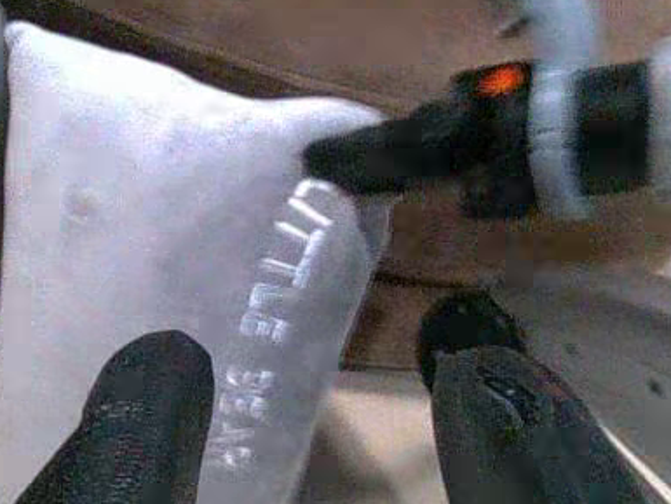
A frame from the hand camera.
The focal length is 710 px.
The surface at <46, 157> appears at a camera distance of 0.405 m.
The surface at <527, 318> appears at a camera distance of 0.416 m.
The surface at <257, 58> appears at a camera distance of 0.435 m.
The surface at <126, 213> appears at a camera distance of 0.380 m.
